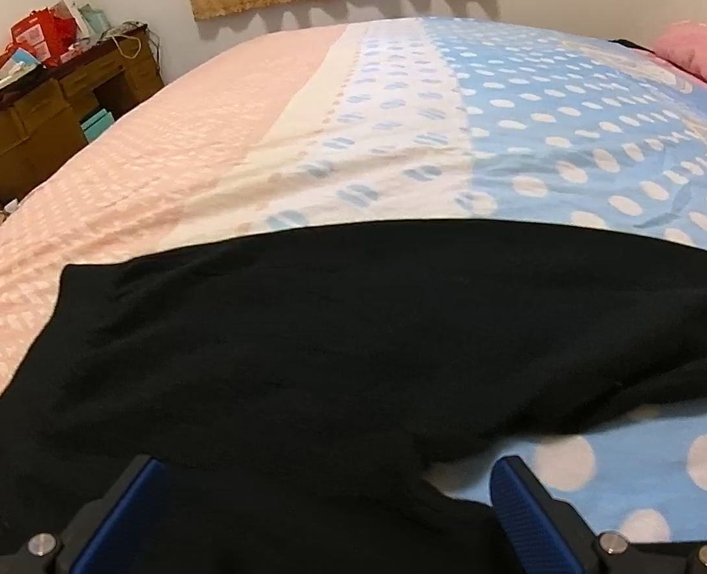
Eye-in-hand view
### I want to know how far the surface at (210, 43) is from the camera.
Maybe 186 centimetres.

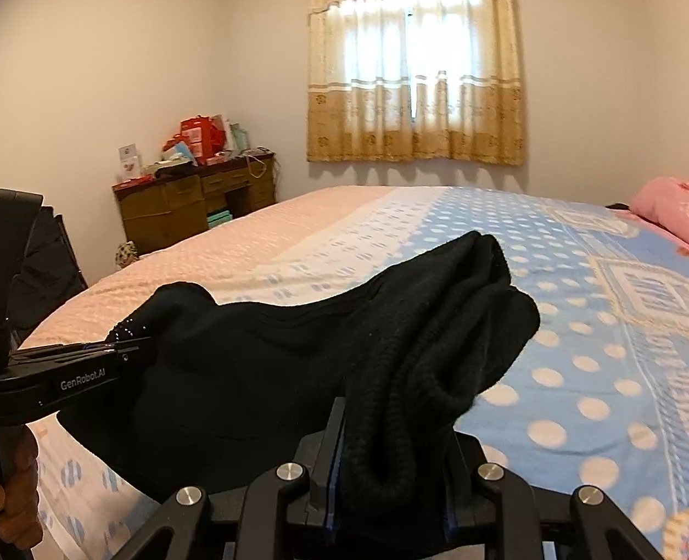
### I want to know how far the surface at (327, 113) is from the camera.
Maybe 224 centimetres.

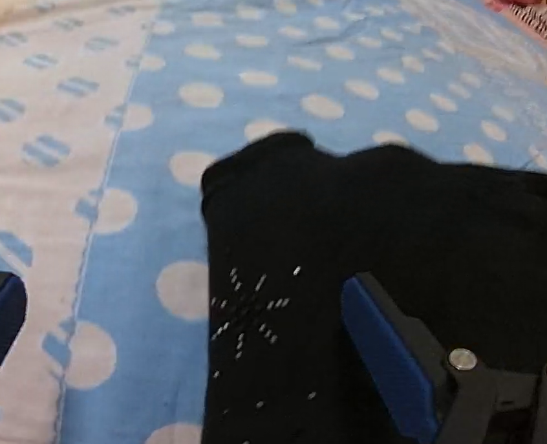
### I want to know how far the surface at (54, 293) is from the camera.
Maybe 15 centimetres.

